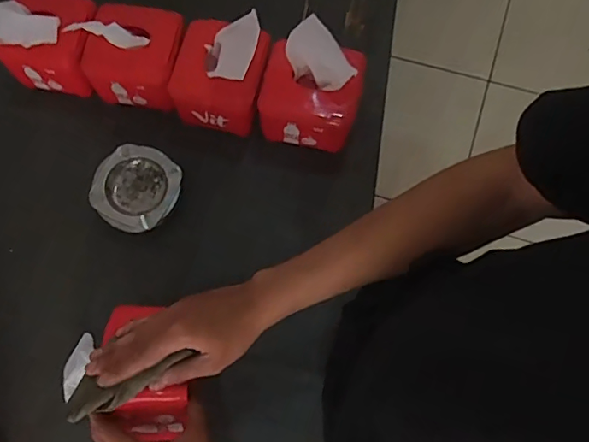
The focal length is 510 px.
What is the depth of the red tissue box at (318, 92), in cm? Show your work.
Edges: (316, 15), (281, 143)
Physical span: about 17.8 cm
Span in the image = sqrt((316 - 281)^2 + (143 - 15)^2) = 133 px
Distance from the camera = focal length * physical span / span in the image = 510 * 17.8 / 133 = 68.3 cm
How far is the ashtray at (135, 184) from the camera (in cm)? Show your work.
Edges: (89, 190), (181, 190)
Physical span: about 12.9 cm
Span in the image = 181 - 89 = 92 px
Distance from the camera = focal length * physical span / span in the image = 510 * 12.9 / 92 = 71.5 cm
